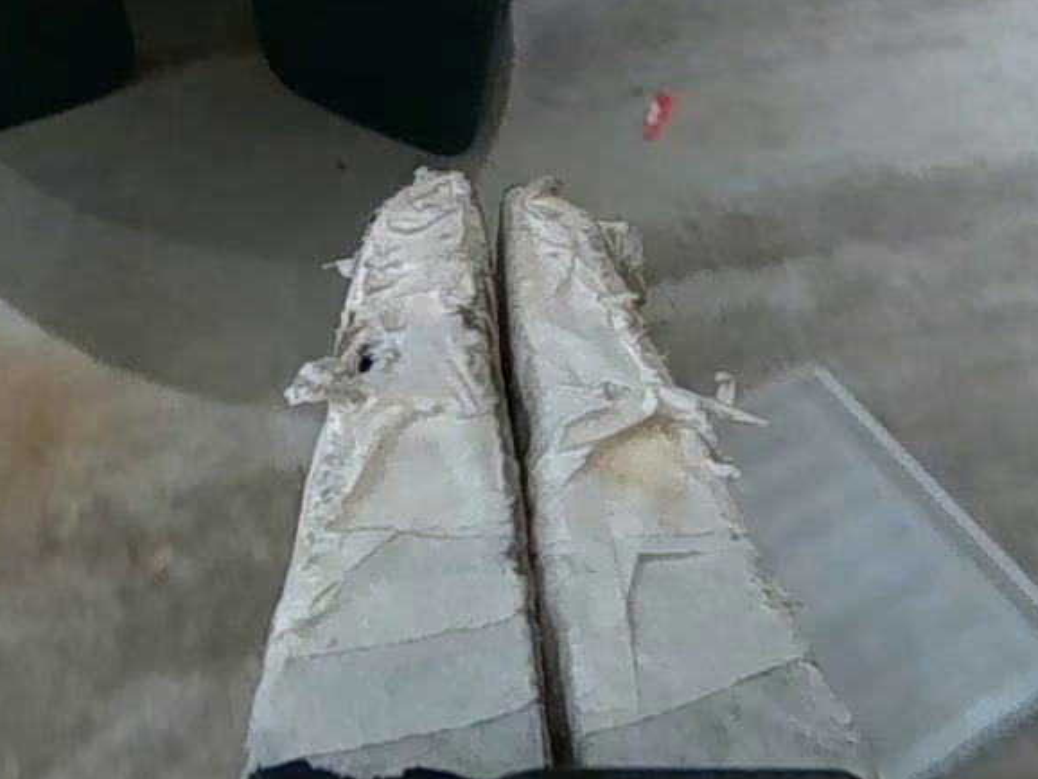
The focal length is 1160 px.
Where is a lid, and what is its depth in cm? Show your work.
Position in the image: (907, 571)
Opposite edges: (760, 385), (999, 737)
Size in the image = √((999 - 760)² + (737 - 385)²) = 425 px
Physical size ≈ 27.8 cm
Depth = focal length × physical size / size in the image = 1160 × 27.8 / 425 = 75.9 cm
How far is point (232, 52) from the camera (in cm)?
117.7
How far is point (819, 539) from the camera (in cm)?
78.8
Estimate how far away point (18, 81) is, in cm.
108.6
